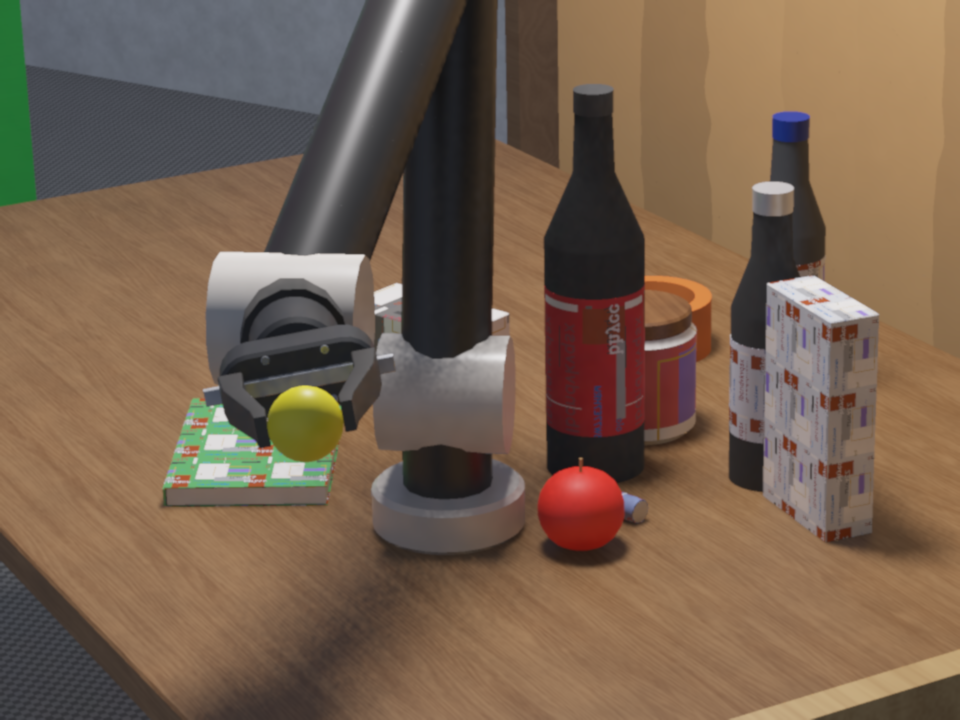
Of the two, the ball at (305, 424) and the bottle at (594, 307), the one nearest the camera is the ball.
Seen from the camera, the box at (820, 407) lies at a depth of 1.9 metres.
The depth at the book at (239, 468) is 2.0 metres.
The distance from the camera to the spot at pixel (558, 326) comes out to 2.0 metres.
The spot at pixel (304, 247) appears at a camera distance of 1.7 metres.
The z-distance from the camera to the spot at pixel (407, 515) is 1.9 metres.
From the bottle at (594, 307) to the ball at (305, 424) it is 0.6 metres.
In this image, the depth of the spot at pixel (713, 65) is roughly 2.8 metres.
